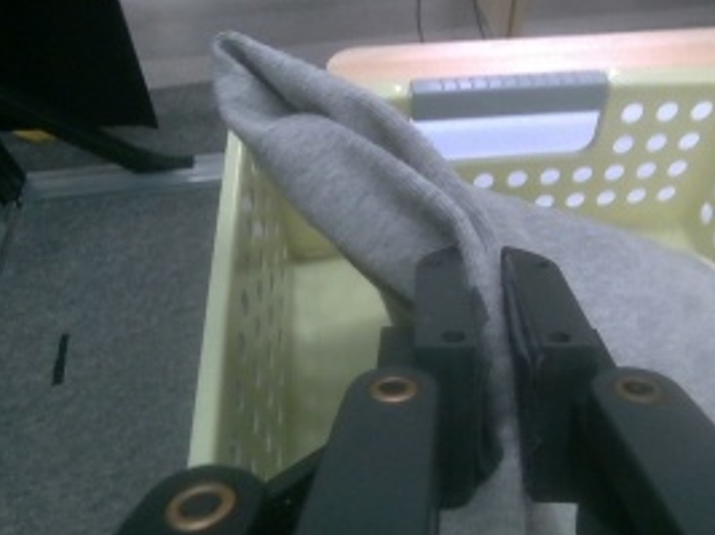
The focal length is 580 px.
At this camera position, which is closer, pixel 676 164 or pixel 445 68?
pixel 676 164

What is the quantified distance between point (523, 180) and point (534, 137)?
22 millimetres

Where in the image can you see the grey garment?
[394,196]

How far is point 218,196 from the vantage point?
122.2cm

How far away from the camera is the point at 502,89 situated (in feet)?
0.714

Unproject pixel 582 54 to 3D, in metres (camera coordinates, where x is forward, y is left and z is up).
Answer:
(0.398, -0.161, 0.153)

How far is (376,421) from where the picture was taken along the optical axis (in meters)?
0.066

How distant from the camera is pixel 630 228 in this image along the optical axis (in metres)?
0.272

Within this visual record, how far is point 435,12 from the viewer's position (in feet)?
4.706

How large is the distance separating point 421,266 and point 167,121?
53.41 inches

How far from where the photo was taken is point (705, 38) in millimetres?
401

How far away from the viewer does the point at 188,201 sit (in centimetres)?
121.9

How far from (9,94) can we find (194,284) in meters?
0.456

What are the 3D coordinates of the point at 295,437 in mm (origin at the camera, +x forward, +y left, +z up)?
(223, 22, -64)

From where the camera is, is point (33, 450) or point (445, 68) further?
point (33, 450)

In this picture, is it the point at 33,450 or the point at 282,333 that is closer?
the point at 282,333

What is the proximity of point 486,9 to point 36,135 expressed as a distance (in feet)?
3.672

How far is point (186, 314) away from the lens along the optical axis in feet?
3.504

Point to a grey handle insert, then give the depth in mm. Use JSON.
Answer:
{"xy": [507, 94], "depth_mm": 219}
